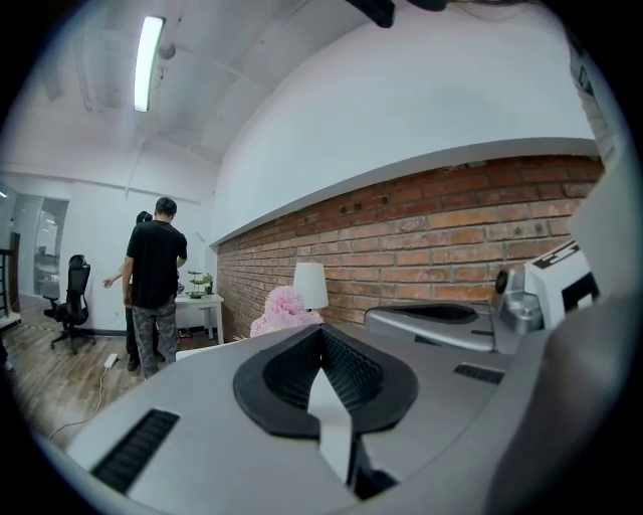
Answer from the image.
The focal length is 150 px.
depth of the flowers at (284,306)
Give it in cm. Number only.
Answer: 20.7
What's the depth to the spot at pixel (263,165) (cm)? Number only.
Answer: 98.5
Taking depth into account, what's the distance between the spot at pixel (202,169) and the flowers at (284,306) (cm)? Number only.
Answer: 308.8
What's the distance to the spot at pixel (273,324) from the camera position (cm)? Number only.
Answer: 19.9
